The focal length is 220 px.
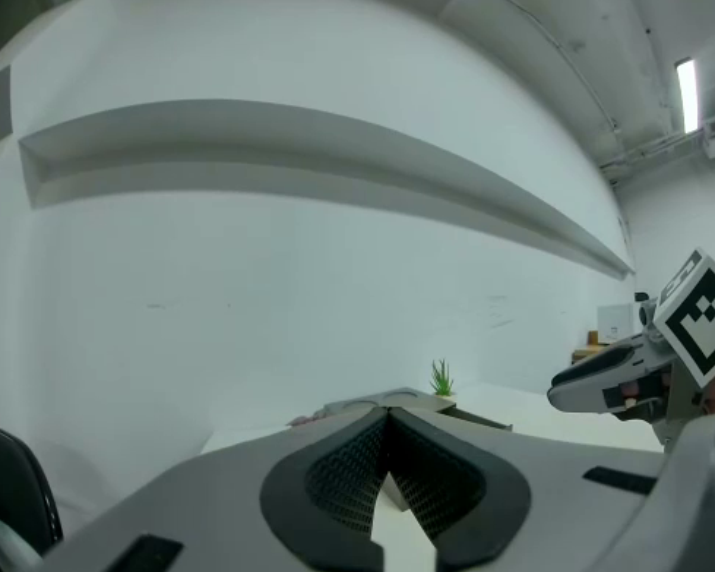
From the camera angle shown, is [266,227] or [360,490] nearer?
[360,490]

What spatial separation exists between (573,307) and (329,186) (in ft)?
5.20

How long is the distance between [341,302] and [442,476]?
0.52 meters

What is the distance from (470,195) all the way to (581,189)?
4.193 feet

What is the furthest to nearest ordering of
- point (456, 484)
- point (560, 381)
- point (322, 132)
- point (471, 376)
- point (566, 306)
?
point (566, 306) > point (471, 376) > point (322, 132) > point (560, 381) > point (456, 484)

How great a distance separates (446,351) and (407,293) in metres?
0.23

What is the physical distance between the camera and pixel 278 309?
0.52 metres

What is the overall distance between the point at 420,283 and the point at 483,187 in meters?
0.49

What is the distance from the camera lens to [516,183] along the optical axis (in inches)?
27.40

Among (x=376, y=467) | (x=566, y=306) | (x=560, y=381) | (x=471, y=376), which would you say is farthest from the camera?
(x=566, y=306)

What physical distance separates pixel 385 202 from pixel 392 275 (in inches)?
9.47

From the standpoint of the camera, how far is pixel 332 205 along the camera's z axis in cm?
61.9

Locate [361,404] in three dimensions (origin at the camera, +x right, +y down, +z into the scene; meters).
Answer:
(0.005, 0.271, 0.466)

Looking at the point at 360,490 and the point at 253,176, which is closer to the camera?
the point at 360,490

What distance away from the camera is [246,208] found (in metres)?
0.54

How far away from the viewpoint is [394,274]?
63.9cm

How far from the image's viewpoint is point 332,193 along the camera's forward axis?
2.052 feet

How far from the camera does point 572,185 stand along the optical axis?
1.01 metres

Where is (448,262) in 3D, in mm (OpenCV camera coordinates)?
(310, -83, 714)

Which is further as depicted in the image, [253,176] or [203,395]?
[253,176]

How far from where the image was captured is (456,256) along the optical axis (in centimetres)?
73.3

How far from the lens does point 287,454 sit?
6.3 cm

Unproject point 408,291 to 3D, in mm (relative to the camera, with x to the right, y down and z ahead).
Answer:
(152, 17, 642)
